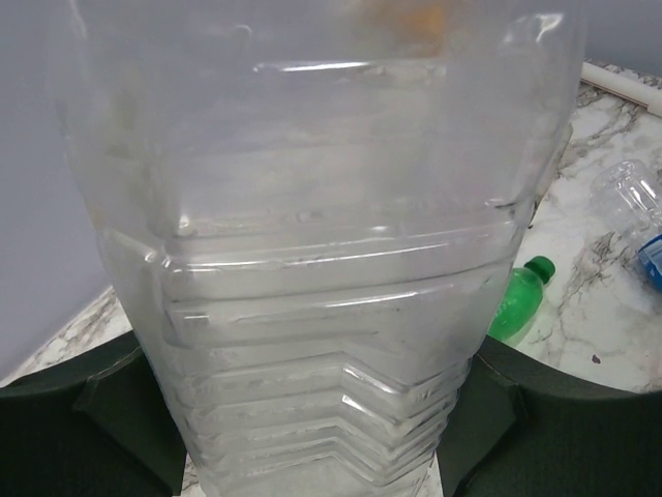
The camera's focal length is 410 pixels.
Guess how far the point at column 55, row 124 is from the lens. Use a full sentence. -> The point at column 55, row 124 is at a depth of 0.491 m.
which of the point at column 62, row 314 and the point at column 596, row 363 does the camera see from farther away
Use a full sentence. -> Ranking the point at column 62, row 314 and the point at column 596, row 363 by depth, the farther comes out as the point at column 62, row 314.
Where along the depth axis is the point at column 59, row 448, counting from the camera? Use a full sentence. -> In this image, the depth of the point at column 59, row 448 is roughly 0.063 m.
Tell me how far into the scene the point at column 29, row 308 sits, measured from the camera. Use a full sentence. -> The point at column 29, row 308 appears at a camera distance of 0.585 m.
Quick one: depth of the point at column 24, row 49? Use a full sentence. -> Seen from the camera, the point at column 24, row 49 lies at a depth of 0.436 m.
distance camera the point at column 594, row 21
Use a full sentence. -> Measured from the camera, the point at column 594, row 21 is 0.671 m away.
